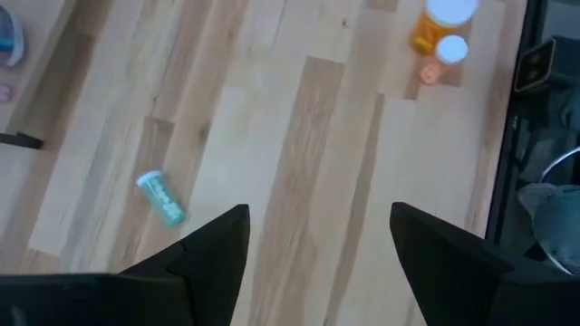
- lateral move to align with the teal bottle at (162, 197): Left 16 cm.
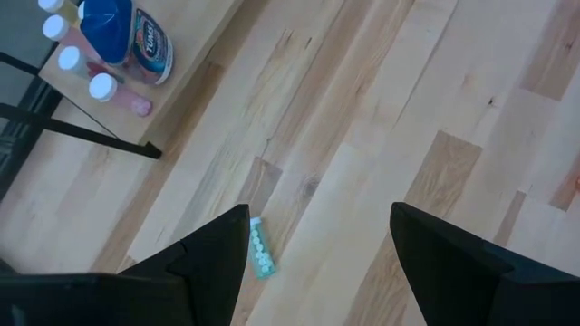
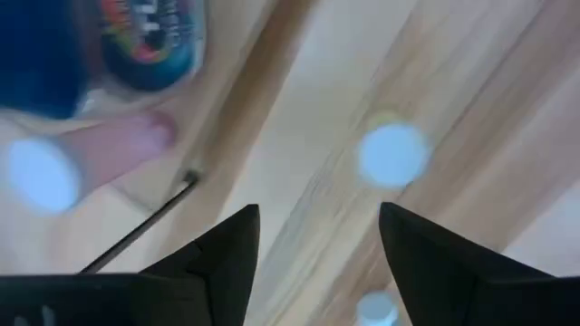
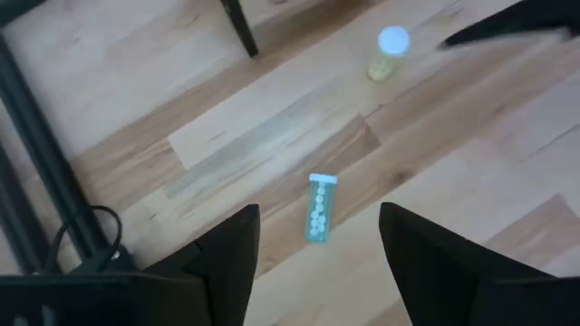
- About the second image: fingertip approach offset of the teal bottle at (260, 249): 17 cm.
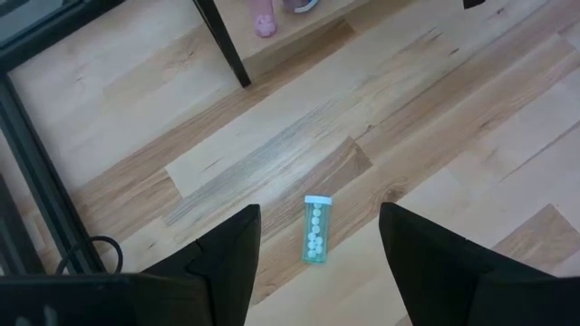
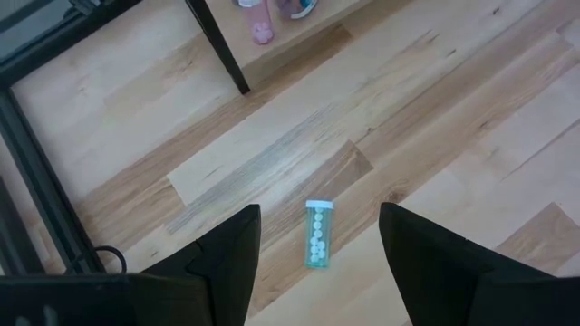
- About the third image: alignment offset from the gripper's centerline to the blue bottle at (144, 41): Left 6 cm; up 6 cm.
